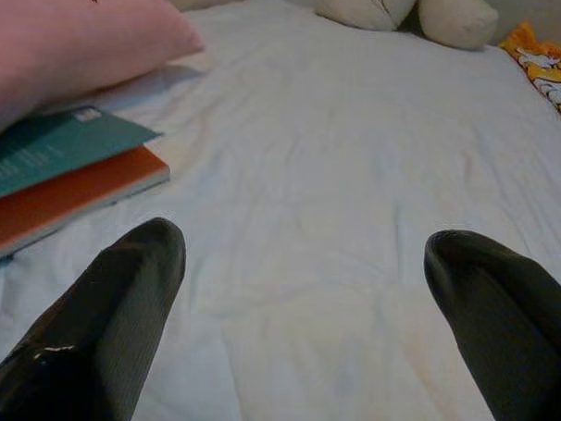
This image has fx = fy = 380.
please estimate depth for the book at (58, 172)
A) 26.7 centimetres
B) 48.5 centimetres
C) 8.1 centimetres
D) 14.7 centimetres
A
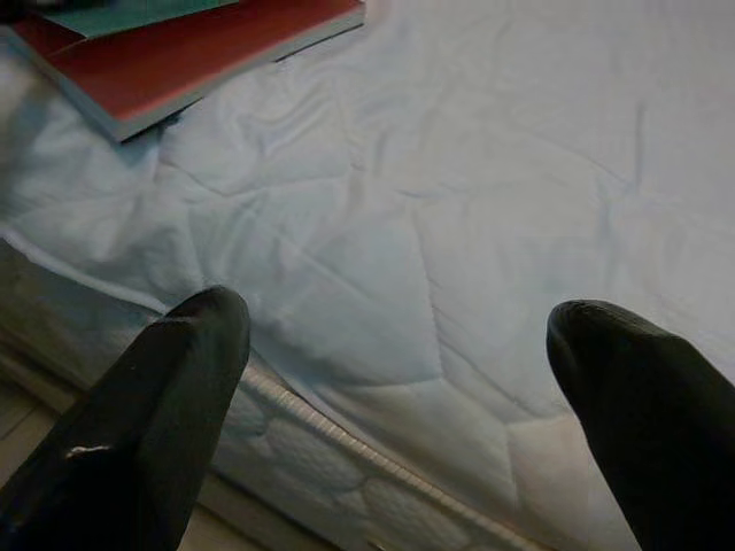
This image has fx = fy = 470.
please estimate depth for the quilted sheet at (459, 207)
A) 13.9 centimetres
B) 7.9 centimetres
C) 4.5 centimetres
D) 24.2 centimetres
D
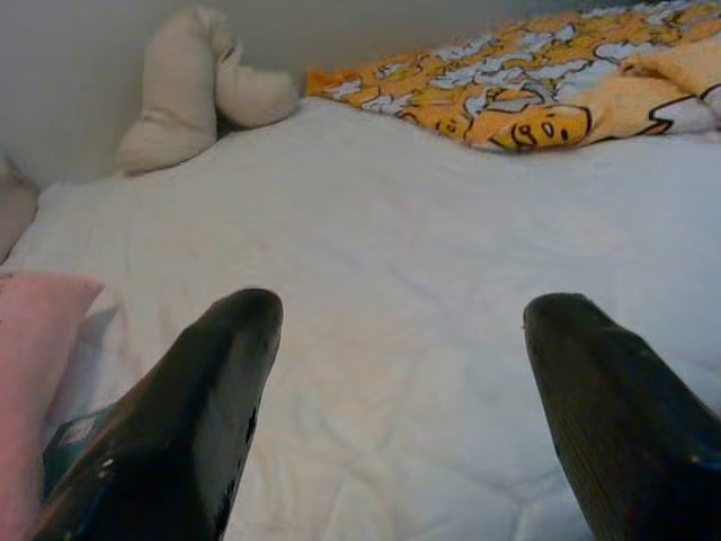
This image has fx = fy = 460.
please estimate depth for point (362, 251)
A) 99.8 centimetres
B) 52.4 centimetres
B
